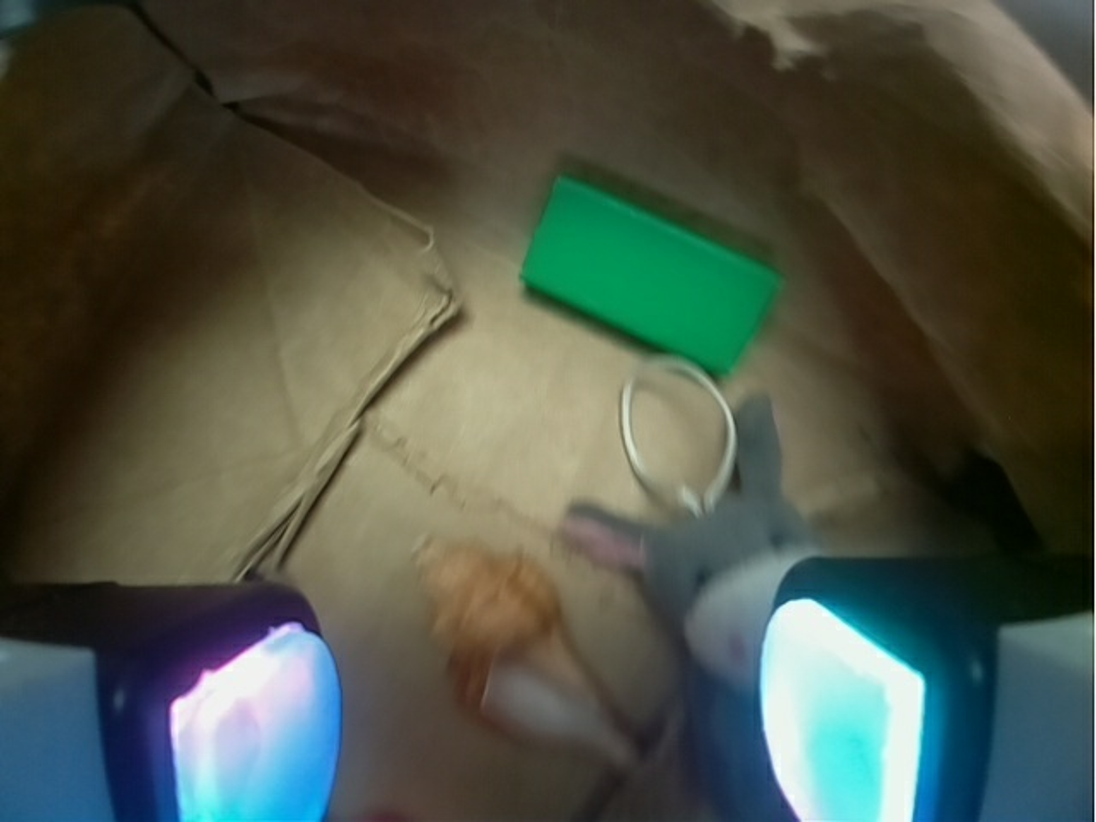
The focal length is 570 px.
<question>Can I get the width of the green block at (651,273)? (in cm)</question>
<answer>2.8 cm</answer>
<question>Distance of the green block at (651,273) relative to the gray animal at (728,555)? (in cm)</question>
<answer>7.0 cm</answer>
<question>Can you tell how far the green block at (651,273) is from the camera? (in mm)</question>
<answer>140 mm</answer>
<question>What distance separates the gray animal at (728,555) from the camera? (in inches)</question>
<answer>4.5 in</answer>
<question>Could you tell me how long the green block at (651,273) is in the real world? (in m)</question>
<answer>0.060 m</answer>
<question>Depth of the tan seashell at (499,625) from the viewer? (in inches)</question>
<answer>4.7 in</answer>
